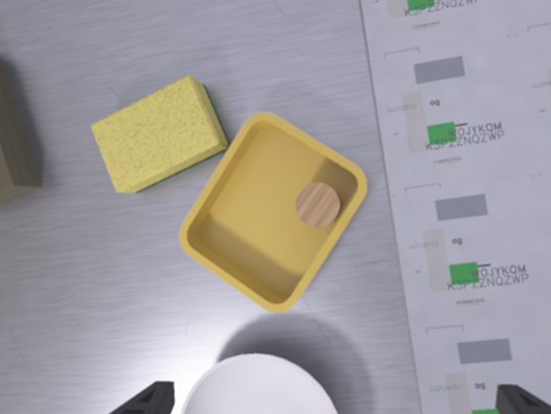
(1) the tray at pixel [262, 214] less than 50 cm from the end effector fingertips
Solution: yes
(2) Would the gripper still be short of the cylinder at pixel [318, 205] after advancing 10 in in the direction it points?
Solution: no
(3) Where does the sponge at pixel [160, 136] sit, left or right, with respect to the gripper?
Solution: left
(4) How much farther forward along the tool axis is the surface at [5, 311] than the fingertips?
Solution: 23.9 cm
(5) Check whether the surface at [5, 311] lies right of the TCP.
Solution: no
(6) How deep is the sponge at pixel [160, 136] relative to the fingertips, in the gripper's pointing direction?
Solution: 22.1 cm
